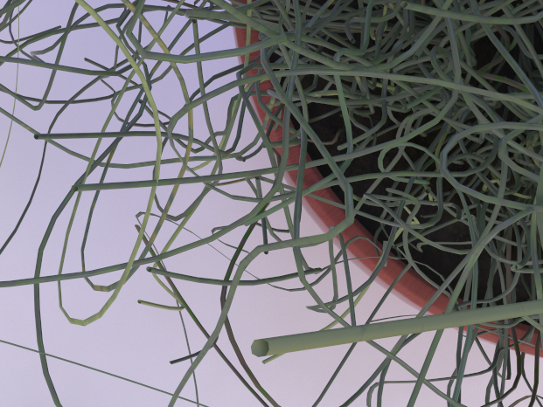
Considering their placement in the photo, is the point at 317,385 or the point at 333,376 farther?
the point at 317,385

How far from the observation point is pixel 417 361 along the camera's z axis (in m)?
0.33

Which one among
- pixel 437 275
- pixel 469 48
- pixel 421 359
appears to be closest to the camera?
pixel 469 48

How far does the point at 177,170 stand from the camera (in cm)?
33

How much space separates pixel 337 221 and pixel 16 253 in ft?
0.55

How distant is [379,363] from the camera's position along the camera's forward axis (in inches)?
12.9

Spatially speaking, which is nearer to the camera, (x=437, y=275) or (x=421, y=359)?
(x=437, y=275)

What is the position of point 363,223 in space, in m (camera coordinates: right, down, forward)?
(0.03, 0.01, 0.23)

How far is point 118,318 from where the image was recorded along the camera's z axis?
33 centimetres

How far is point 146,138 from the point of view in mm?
335

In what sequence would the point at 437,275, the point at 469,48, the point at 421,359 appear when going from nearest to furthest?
the point at 469,48 → the point at 437,275 → the point at 421,359

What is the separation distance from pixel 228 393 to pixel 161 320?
1.7 inches

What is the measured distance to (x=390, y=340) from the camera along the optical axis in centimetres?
33

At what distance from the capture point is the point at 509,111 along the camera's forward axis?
24 centimetres

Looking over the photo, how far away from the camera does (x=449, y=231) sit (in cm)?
23

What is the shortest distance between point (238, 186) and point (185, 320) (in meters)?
0.06

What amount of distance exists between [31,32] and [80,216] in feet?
0.27

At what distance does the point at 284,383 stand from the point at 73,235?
0.11 meters

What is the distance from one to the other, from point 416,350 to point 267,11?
0.17 meters

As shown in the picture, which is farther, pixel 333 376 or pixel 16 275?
pixel 16 275

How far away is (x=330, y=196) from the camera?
22 centimetres

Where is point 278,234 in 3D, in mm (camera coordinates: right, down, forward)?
(3, 13, 332)

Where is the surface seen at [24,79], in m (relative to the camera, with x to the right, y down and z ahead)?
(-0.11, -0.05, 0.34)
